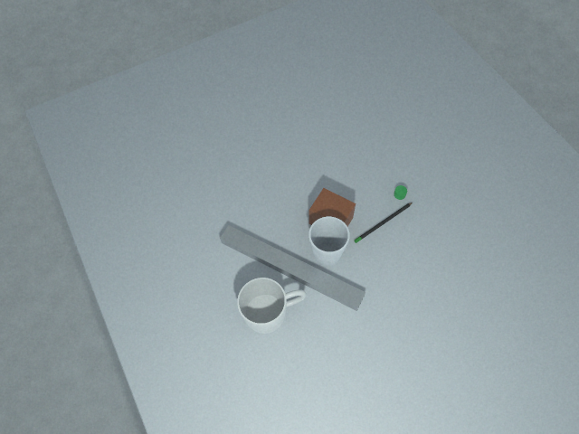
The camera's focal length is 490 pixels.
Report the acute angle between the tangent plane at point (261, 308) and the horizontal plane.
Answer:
0°.
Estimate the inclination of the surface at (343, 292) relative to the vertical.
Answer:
90°.
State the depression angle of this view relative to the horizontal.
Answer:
63°.
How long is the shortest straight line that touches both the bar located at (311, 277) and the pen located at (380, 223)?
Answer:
3.5 inches.
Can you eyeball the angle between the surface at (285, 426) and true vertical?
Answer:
90°.
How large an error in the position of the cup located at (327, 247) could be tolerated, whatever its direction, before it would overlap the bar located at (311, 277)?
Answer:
0.5 inches.
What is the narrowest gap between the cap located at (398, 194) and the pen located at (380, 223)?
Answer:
0.6 inches.
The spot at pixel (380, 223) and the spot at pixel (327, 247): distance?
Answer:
4.5 inches.
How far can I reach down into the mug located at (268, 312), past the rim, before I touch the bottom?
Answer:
2.8 inches.
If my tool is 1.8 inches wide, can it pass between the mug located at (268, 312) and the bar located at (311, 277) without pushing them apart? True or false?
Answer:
False.
